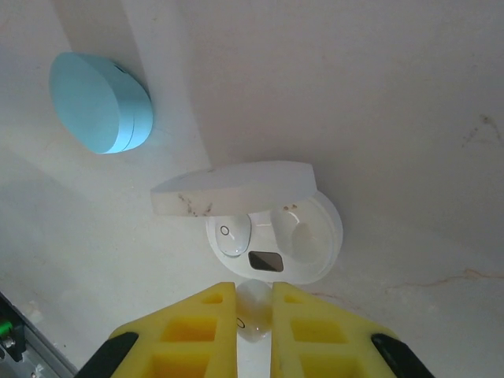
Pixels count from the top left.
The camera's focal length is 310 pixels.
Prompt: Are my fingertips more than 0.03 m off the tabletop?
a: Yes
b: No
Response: a

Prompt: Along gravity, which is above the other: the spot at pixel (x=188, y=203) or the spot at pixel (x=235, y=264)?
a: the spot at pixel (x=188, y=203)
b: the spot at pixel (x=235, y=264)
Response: a

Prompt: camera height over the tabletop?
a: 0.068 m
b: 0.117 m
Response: b

